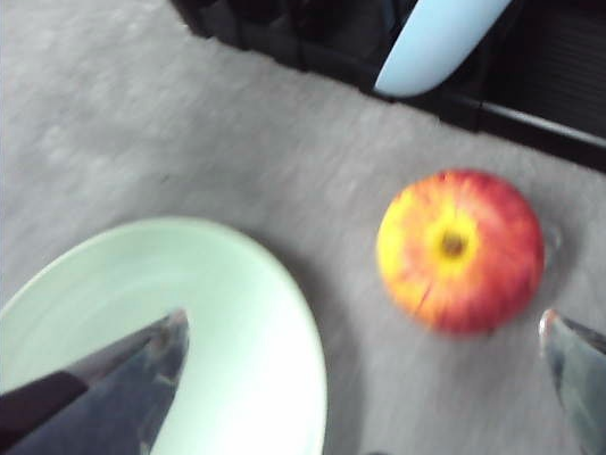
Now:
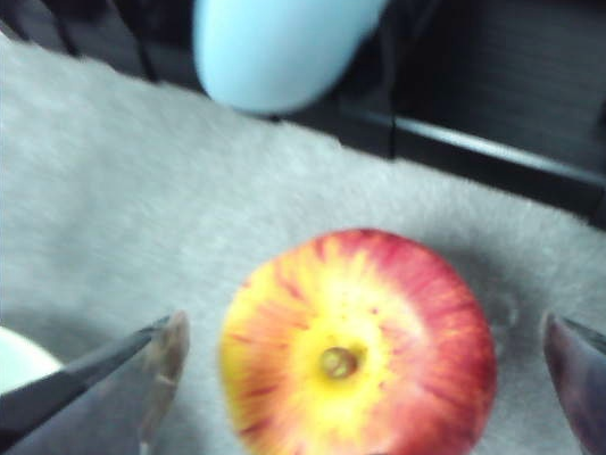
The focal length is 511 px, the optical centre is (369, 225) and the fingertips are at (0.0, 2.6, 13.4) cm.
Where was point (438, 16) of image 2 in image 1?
[516, 28]
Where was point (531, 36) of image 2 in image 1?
[584, 45]
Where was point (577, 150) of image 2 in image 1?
out of view
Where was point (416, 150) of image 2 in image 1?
[495, 126]
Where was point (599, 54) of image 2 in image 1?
out of view
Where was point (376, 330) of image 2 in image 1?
[475, 224]
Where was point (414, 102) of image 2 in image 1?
[496, 91]
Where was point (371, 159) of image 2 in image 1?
[461, 132]
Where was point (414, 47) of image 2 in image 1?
[501, 48]
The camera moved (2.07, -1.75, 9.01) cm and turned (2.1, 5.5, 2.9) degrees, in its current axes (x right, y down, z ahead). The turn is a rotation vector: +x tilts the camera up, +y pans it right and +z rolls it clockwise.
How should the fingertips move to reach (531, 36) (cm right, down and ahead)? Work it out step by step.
Same point in image 1: (584, 45)
Lens distortion: small
Without the rotation = (584, 45) rotated by (-2.1, -5.5, -2.9) degrees = (518, 63)
Shift in y = 63 - 36 = 27 px
Pixels from centre = 63 - 225 = -162 px
Depth = (focal length * move down - pixels from centre * move ahead) / shift = (511 * (-1.75) - (-162) * 9.01) / 27 = (-894.25 - (-1459.62)) / 27 = 565.37 / 27 = 20.9 cm
Right of the camera = (x - centre x) * depth / focal length = (531 - 369) * 20.9 / 511 = 6.6 cm
Down from the camera = (y - centre y) * depth / focal length = (36 - 225) * 20.9 / 511 = -7.7 cm
Offset = (right, down, depth) - fingertips = (6.6, -7.7, 20.9) - (0.0, 2.6, 13.4) = (6.6, -10.3, 7.5) cm
If I closed now, would that point be between the fingertips? no
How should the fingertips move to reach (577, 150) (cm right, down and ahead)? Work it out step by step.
Same point in image 1: out of view, so can't triangulate
Depth by eye ~ 18.1 cm
Right of the camera = (x - centre x) * depth / focal length = (577 - 369) * 18.1 / 511 = 7.4 cm
Down from the camera = (y - centre y) * depth / focal length = (150 - 225) * 18.1 / 511 = -2.7 cm
Offset = (right, down, depth) - fingertips = (7.4, -2.7, 18.1) - (0.0, 2.6, 13.4) = (7.4, -5.3, 4.7) cm
If I closed now, would that point be between the fingertips? no
